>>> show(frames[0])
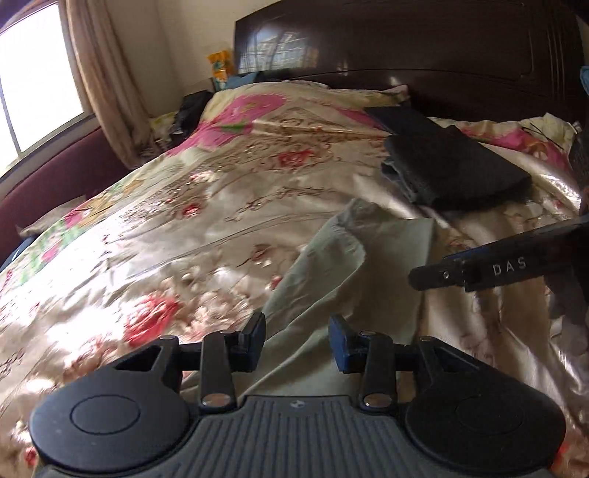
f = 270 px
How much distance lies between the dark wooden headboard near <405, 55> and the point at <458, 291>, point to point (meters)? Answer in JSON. {"estimate_m": 0.86}
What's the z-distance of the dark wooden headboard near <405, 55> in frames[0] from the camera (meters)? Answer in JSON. {"estimate_m": 0.69}
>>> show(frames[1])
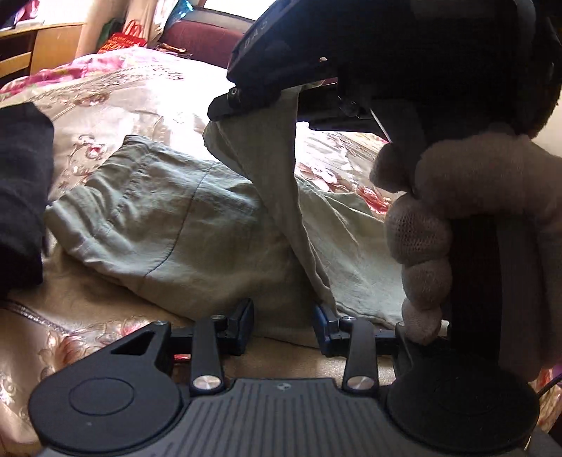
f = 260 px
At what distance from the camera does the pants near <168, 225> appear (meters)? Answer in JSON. {"estimate_m": 0.17}
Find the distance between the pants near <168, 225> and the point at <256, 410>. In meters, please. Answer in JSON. {"estimate_m": 0.15}
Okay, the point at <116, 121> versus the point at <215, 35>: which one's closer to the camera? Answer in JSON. {"estimate": "point at <116, 121>"}
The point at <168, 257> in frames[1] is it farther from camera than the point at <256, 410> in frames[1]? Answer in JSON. {"estimate": true}
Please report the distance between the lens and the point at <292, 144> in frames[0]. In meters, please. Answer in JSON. {"estimate_m": 0.67}
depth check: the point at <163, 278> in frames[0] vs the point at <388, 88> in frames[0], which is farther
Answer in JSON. {"estimate": "point at <388, 88> in frames[0]"}
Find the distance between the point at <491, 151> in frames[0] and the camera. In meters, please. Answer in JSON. {"estimate_m": 0.40}
